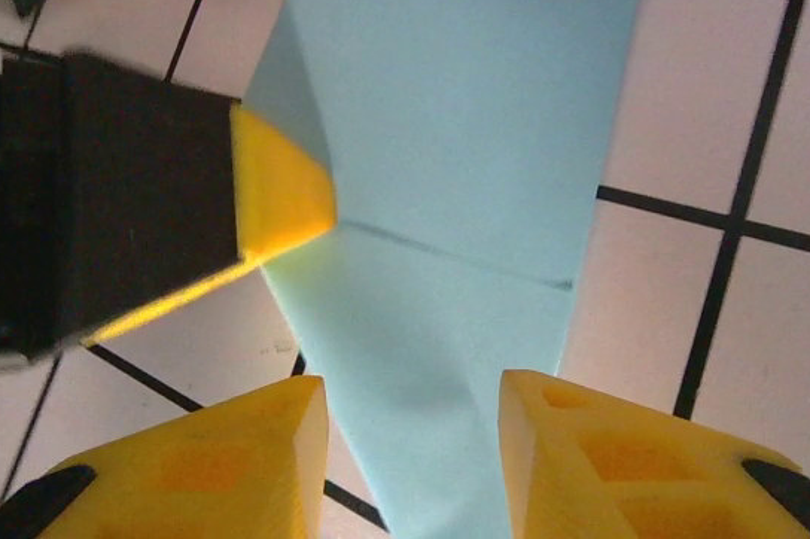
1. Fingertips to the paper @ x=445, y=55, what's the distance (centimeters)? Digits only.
11.6
